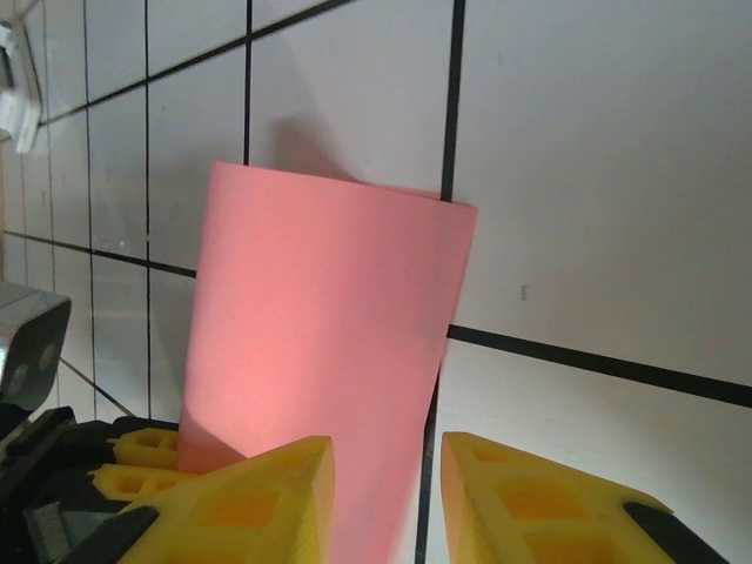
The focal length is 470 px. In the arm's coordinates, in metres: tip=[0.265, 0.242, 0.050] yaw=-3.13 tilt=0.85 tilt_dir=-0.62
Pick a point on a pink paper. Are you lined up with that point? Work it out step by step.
Pink paper: pixel (327, 288)
Where the gripper would land, going straight down: (487, 414)
Error right in the image ≈ -0.046 m
Error up in the image ≈ 0.035 m
Image right, in the arm's axes = (cos(yaw), sin(yaw)) = (cos(-3.13), sin(-3.13)) = (-1.000, -0.012)
Image up, in the arm's axes = (-sin(yaw), cos(yaw)) = (0.012, -1.000)
Move = error right × image right + error up × image up = -0.046 × (-1.000, -0.012) + 0.035 × (0.012, -1.000) = (0.046, -0.034) m
New position = tip + move = (0.265, 0.242) + (0.046, -0.034) = (0.311, 0.208) m
Distance to move = √(0.046² + (-0.034)²) = 0.057 m
Lined up (within 0.02 m)? 0.057 ≥ 0.02, so no
